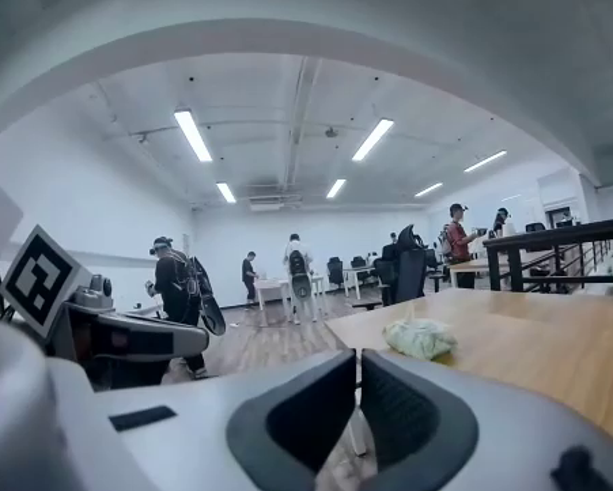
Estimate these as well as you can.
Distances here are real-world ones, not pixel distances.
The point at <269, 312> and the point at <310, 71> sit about 476 centimeters from each other.
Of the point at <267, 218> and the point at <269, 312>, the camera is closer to the point at <269, 312>.
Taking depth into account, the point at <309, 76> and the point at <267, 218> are 433 centimeters apart.
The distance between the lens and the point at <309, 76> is 235 centimeters.
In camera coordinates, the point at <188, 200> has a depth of 592 centimeters.
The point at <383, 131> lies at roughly 268 centimeters from the camera.
